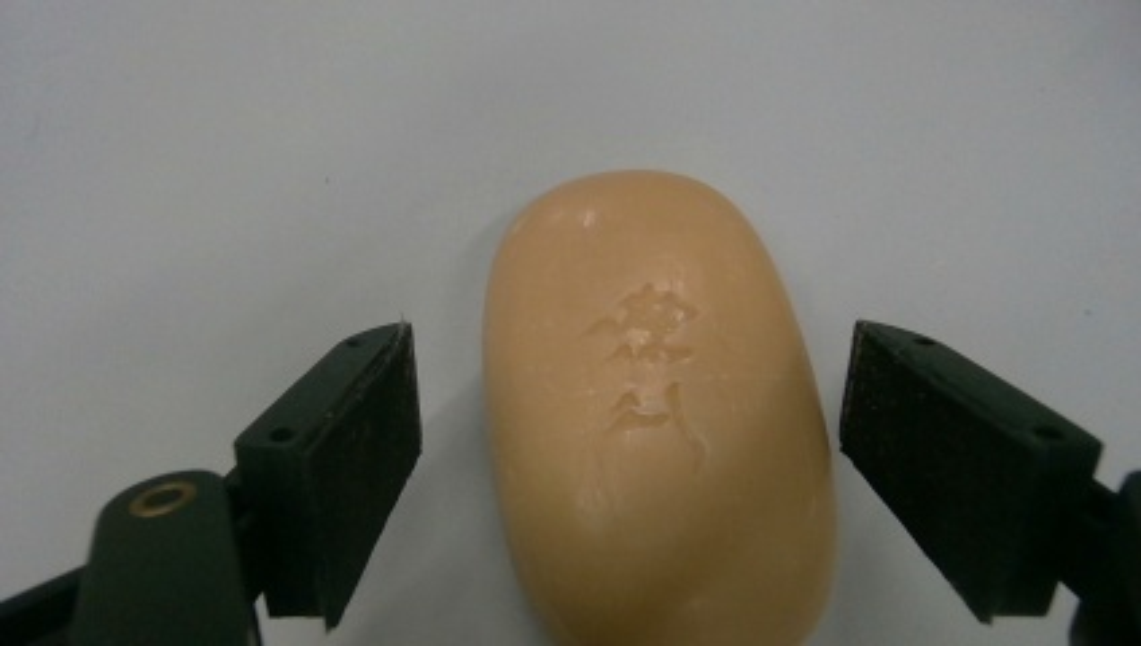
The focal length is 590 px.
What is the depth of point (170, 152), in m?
0.14
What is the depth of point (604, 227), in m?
0.11
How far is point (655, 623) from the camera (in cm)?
8.6
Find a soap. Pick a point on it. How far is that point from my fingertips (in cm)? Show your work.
Where the fingertips would meet: pixel (620, 362), depth ≈ 11.4 cm
Soap: pixel (657, 415), depth ≈ 9.2 cm
Ahead = object depth - fingertip depth = 9.2 - 11.4 = -2.2 cm
Right of the fingertips ≈ 0.4 cm
Down from the fingertips ≈ 0.7 cm
Total distance = √(ahead² + right² + down²) = √((-2.2)² + 0.4² + 0.7²) = 2.3 cm
